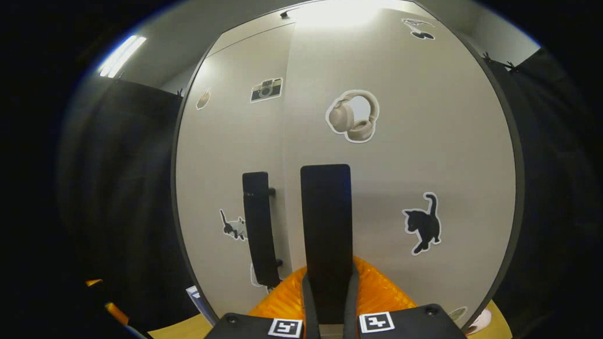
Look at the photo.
What distance is the spot at column 236, row 292 from the camera at?
(A) 40.2 cm
(B) 24.3 cm
Answer: B
Quick one: depth of the spot at column 394, row 106?
(A) 5.5 cm
(B) 17.0 cm
(C) 3.1 cm
(D) 9.7 cm
Answer: B
From the viewpoint of this shot, is the spot at column 369, row 226 under 20 cm away?
(A) No
(B) Yes
Answer: B
Given 30 cm, is the spot at column 450, row 252 nearer the camera than that?
(A) Yes
(B) No
Answer: A
Length of the straight line joining the spot at column 450, row 252 and the spot at column 236, row 292?
(A) 15.7 cm
(B) 33.2 cm
Answer: B
Of the spot at column 250, row 218 and the spot at column 333, row 225, which is a longer way from the camera?
(A) the spot at column 333, row 225
(B) the spot at column 250, row 218
Answer: B
From this vantage point, how far off is the spot at column 205, row 152?
(A) 49.1 cm
(B) 27.2 cm
Answer: B
